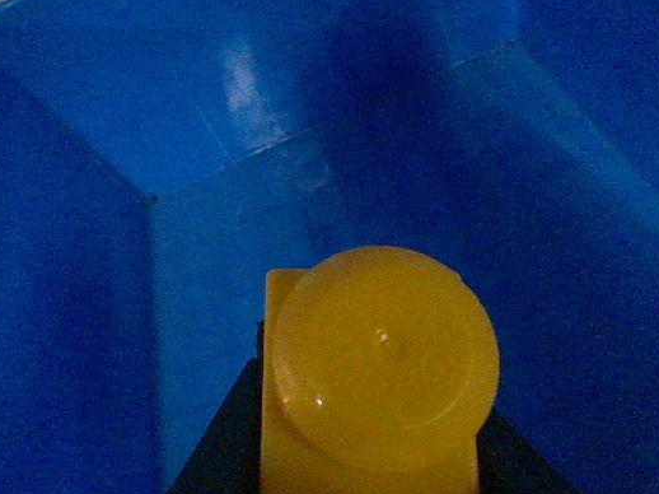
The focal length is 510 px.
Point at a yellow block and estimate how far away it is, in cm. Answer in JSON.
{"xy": [372, 394], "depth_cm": 6.4}
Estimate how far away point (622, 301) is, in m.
0.255
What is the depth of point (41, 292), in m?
0.273
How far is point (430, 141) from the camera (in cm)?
34.6
